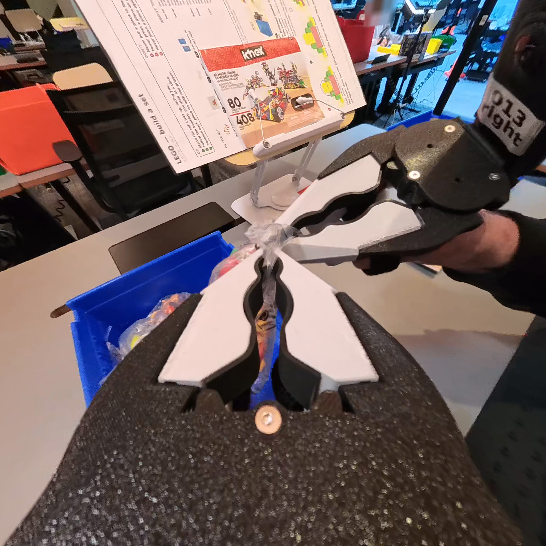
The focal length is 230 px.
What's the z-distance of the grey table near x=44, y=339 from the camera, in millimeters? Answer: It's about 356 mm away.
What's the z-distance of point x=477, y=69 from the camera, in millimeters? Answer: It's about 4370 mm away.
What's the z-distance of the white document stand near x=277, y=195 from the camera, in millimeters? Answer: It's about 569 mm away.
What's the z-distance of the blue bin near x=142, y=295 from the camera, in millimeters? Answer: It's about 335 mm away.
